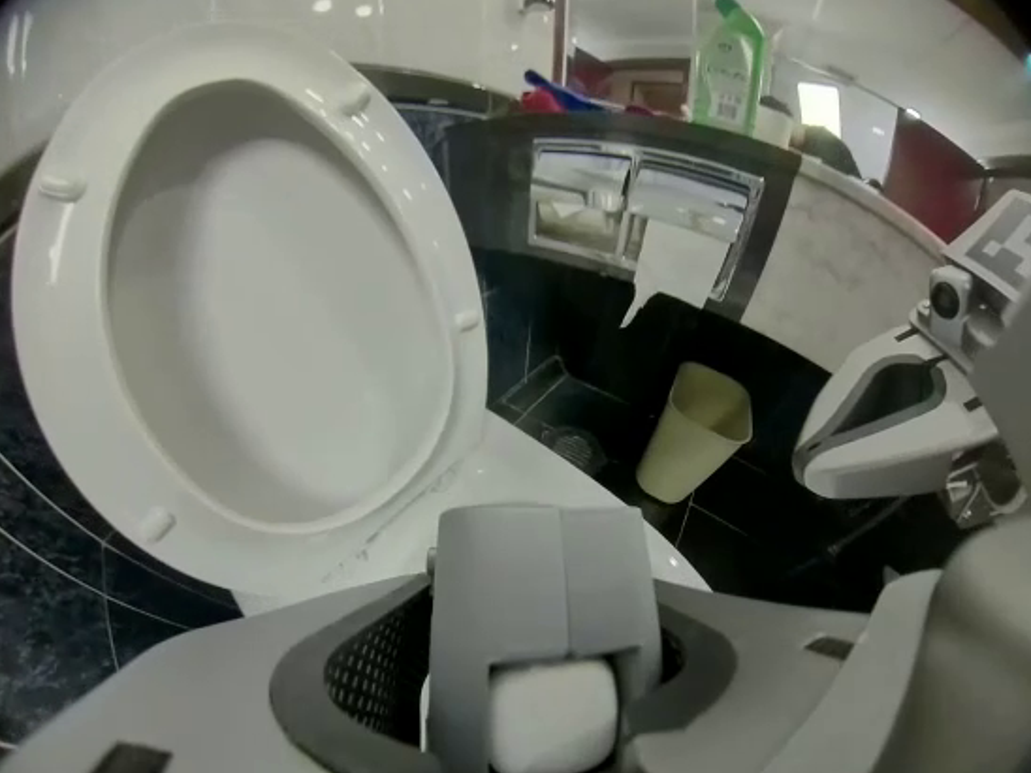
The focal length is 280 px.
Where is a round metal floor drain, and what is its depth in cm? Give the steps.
Position in the image: (572, 444)
Endpoints: (551, 429), (602, 464)
Size in pixels = √((602 - 551)² + (464 - 429)²) = 62 px
Real size ≈ 20.1 cm
Distance from the camera = focal length × real size / size in pixels = 280 × 20.1 / 62 = 90.8 cm
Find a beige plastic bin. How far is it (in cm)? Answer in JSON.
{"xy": [706, 448], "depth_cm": 53.8}
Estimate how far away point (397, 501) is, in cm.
26.6
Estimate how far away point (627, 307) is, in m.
0.85
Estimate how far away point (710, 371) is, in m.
0.68
